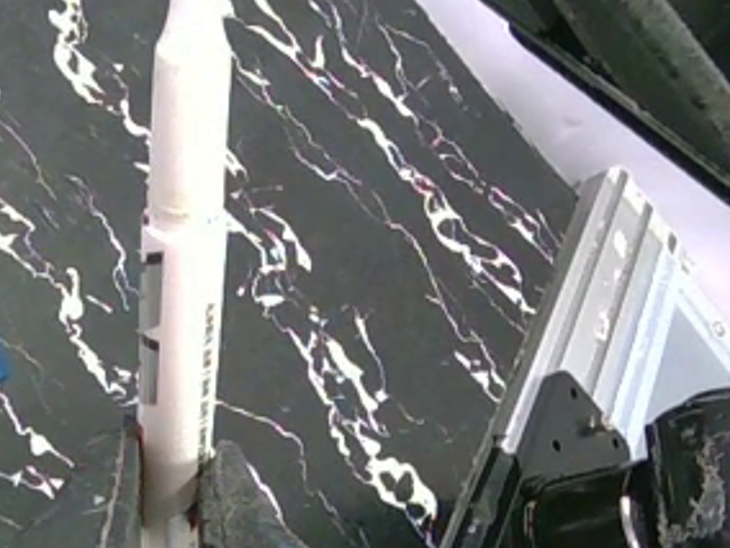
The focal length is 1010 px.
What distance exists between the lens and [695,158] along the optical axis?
0.130m

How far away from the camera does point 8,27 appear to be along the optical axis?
39.2 centimetres

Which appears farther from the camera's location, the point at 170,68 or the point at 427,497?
the point at 427,497

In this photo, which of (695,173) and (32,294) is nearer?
(695,173)

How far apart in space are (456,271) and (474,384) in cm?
6.2

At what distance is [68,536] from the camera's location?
0.100 m

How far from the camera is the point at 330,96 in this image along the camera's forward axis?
525 millimetres

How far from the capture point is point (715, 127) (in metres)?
0.119

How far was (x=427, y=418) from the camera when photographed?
48.8cm

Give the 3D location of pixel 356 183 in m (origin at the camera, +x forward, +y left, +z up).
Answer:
(0.513, 0.006, 0.044)

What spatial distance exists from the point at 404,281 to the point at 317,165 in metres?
0.072

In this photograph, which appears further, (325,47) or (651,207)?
(651,207)

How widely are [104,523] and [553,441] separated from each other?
1.507 feet

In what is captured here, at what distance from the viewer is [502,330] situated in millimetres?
559

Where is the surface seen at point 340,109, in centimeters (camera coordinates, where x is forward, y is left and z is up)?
(52.7, 1.4, 8.3)

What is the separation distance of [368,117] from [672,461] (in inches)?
8.96

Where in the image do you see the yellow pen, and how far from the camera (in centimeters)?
(183, 307), 11.7 centimeters

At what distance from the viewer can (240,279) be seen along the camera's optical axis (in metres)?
0.432
